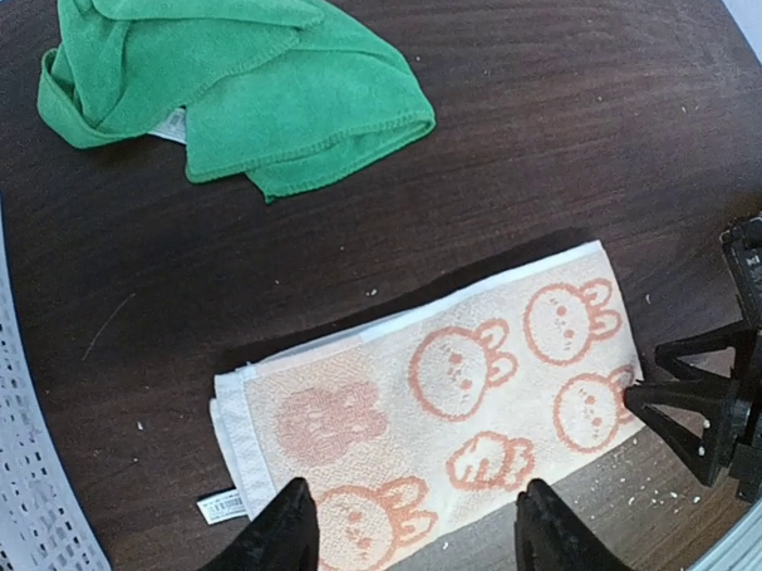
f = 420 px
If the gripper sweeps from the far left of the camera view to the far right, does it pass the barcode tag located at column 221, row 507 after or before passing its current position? before
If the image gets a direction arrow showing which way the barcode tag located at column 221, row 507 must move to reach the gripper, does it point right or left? right
